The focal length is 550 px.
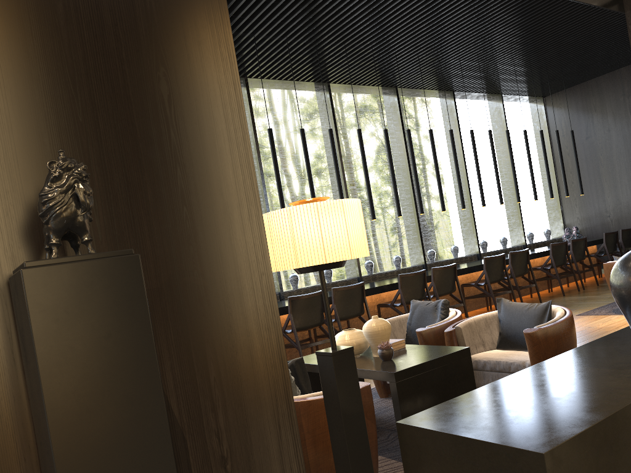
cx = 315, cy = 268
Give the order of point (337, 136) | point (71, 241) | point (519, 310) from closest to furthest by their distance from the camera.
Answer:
point (71, 241), point (519, 310), point (337, 136)

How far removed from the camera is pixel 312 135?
28.1 feet

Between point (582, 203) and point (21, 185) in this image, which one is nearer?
point (21, 185)

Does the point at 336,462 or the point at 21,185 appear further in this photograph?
the point at 336,462

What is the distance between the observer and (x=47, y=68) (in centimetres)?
142

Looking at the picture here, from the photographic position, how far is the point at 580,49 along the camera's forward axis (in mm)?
9214

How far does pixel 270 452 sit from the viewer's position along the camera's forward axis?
1.68 meters

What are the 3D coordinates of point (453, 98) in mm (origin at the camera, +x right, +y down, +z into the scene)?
(2645, -3252, 10431)

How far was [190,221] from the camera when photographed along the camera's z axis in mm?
1599

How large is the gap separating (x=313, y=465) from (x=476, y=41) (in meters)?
7.45

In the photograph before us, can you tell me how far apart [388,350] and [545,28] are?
6995 millimetres

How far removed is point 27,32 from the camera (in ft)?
4.58

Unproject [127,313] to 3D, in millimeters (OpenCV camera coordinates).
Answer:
(-410, 97, 1193)

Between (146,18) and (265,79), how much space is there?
269 inches

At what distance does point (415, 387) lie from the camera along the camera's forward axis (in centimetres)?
277

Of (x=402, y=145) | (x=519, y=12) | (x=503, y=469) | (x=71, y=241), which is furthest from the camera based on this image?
(x=402, y=145)

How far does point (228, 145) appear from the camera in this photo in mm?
1690

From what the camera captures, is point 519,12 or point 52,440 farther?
point 519,12

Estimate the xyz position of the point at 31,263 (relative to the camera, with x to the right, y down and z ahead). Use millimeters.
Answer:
(-574, -11, 1103)

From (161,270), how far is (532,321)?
103 inches

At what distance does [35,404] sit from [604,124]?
40.6ft

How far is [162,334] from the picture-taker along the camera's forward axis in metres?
1.52

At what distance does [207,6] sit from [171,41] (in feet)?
0.60
